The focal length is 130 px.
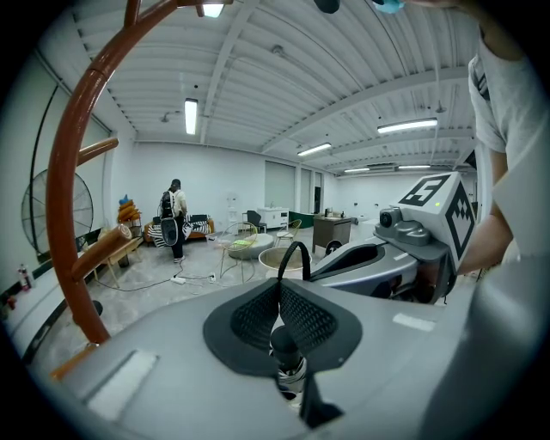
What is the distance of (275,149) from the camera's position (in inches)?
156.10

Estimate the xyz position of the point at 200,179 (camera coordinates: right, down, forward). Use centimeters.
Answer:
(-205.1, -109.2, 311.8)

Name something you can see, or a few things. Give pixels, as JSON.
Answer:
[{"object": "person", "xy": [176, 216]}, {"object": "strap", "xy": [306, 260]}]

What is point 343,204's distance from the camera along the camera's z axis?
5870 millimetres

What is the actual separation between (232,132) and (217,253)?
9.413ft

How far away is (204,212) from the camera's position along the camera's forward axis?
10.763 feet

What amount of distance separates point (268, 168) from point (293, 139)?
4.903 feet

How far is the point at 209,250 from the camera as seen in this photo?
239.4 cm

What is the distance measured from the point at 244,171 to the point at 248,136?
3.515ft

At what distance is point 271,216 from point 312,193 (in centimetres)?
252.0

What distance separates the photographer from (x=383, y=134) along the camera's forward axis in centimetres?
235.2

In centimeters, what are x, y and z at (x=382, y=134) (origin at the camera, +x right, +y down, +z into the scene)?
(267.4, -215.2, 236.5)

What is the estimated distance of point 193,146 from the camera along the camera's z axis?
9.427ft

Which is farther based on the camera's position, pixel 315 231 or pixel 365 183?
pixel 365 183

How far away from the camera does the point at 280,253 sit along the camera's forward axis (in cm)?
162.3

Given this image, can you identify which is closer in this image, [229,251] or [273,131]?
[229,251]

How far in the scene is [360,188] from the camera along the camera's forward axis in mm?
5212
